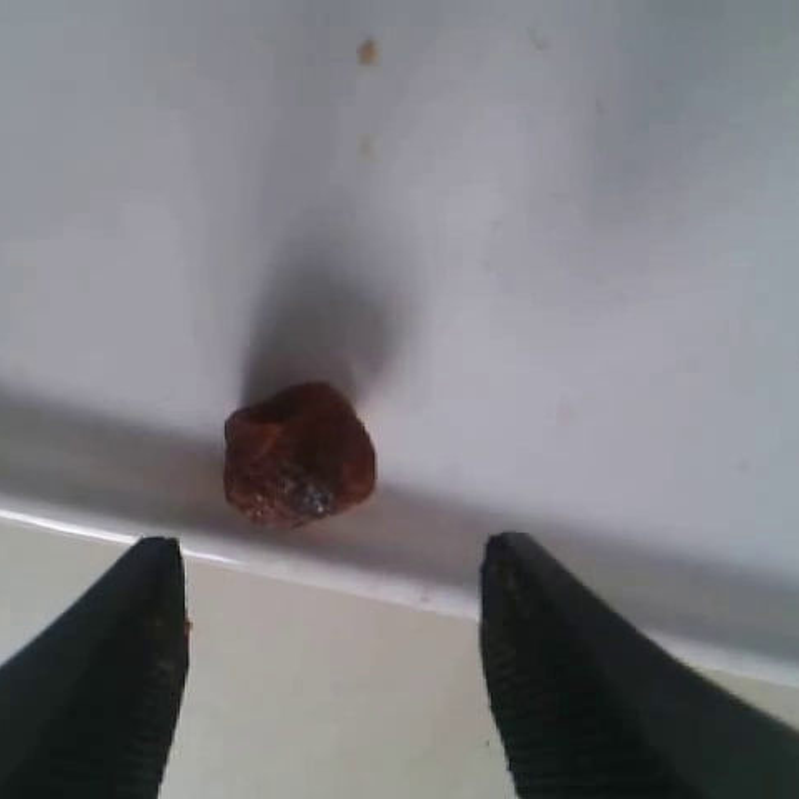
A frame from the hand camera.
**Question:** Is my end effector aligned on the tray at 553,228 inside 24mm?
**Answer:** no

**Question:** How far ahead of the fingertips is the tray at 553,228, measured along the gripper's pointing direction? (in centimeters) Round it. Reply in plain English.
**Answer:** Only counting the approach direction, the tray at 553,228 is forward of the fingertip plane by 4cm.

